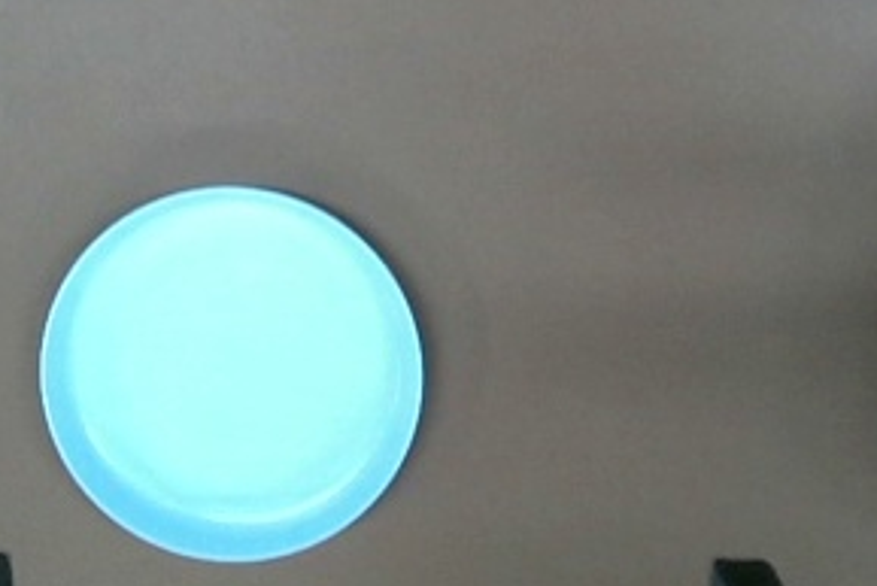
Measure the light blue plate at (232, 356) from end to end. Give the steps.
Physical size ~ 18.7 cm
Endpoints: (97, 239), (365, 508)
Size in pixels = sqrt((365 - 97)**2 + (508 - 239)**2) = 380 px
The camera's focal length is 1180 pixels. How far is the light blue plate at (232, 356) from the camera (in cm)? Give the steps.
Depth = focal length * physical size / size in pixels = 1180 * 18.7 / 380 = 58.1 cm
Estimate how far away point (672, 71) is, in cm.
57.7
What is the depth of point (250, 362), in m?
0.589
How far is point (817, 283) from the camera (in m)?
0.587
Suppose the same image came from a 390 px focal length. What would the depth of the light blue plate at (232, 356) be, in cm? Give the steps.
Depth = focal length * physical size / size in pixels = 390 * 18.7 / 380 = 19.2 cm
